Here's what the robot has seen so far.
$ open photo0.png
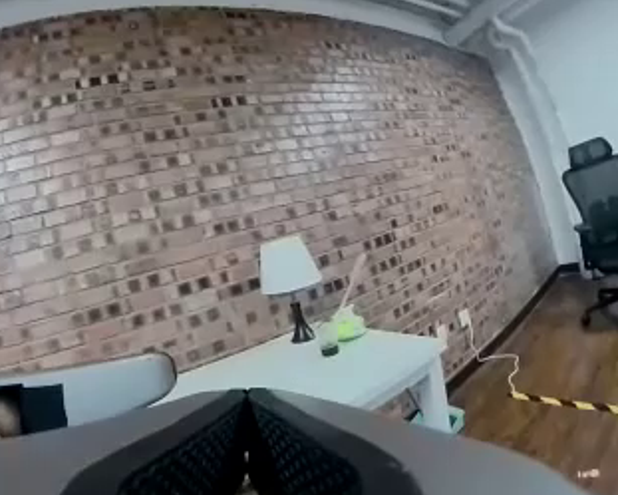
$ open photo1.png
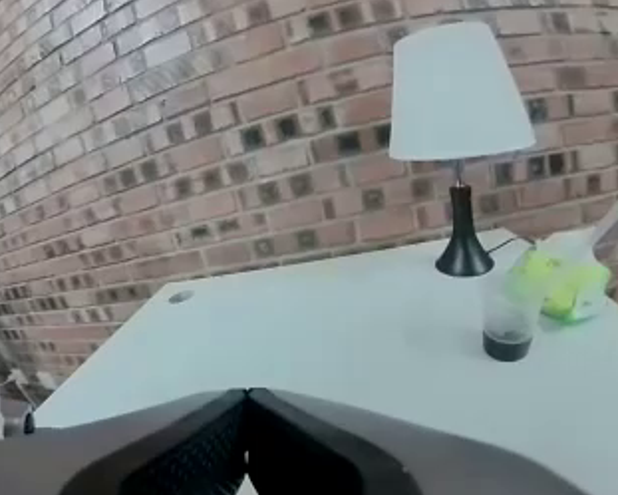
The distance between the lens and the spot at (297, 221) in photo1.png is 0.64 meters.
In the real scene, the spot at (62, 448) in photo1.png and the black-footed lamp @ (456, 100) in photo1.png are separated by 0.45 meters, point to point.
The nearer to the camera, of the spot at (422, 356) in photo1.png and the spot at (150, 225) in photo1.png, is the spot at (422, 356) in photo1.png.
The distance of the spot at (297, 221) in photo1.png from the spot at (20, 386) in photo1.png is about 1.58 meters.
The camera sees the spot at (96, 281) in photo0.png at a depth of 0.84 meters.
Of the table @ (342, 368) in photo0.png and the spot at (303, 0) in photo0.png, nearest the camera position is the table @ (342, 368) in photo0.png.
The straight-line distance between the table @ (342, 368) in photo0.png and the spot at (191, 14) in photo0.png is 1.63 meters.
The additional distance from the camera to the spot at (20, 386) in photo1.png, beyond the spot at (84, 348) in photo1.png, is 0.15 meters.
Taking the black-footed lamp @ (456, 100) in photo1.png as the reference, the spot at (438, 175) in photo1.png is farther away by 0.25 meters.
